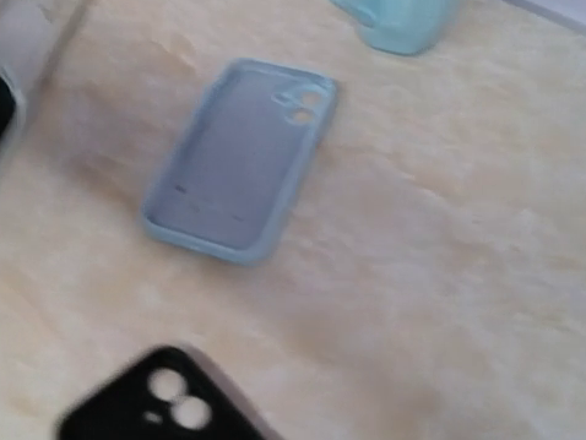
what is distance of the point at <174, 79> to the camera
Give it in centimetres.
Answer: It's 41.7 cm away.
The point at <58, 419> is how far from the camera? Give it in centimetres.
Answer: Around 28.1 cm.
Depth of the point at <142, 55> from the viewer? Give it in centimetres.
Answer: About 43.1 cm from the camera.
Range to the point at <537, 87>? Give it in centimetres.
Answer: Close to 42.3 cm.
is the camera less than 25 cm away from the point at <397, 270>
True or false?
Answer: False
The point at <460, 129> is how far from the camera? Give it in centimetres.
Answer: Somewhere near 39.7 cm.
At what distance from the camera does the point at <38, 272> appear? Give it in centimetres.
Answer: Approximately 32.7 cm.
